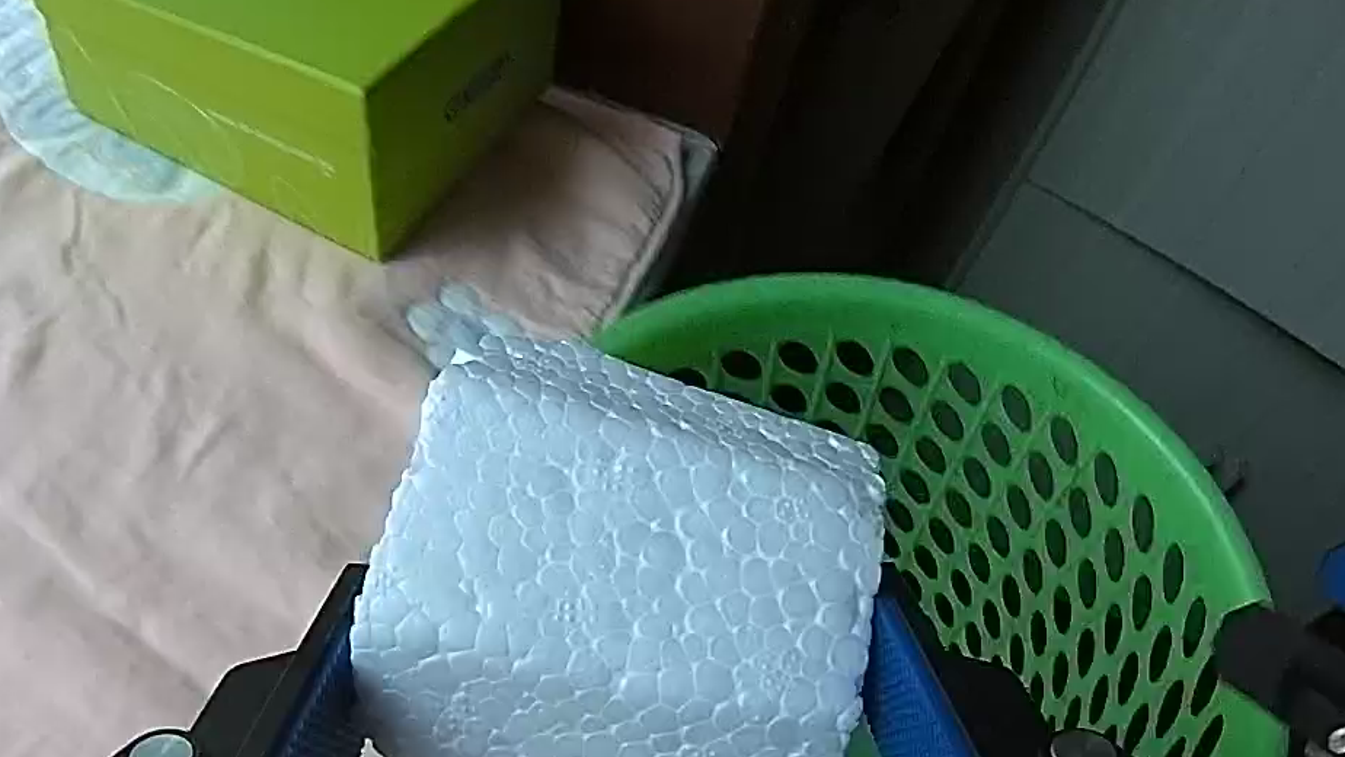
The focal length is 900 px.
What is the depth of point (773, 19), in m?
0.39
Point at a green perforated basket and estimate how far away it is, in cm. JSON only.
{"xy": [1064, 543], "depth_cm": 33.4}
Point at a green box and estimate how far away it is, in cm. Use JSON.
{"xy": [320, 31], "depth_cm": 29.0}
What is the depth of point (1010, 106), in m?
0.63
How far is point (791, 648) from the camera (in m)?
0.10
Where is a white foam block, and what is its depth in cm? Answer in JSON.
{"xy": [619, 588], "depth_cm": 10.3}
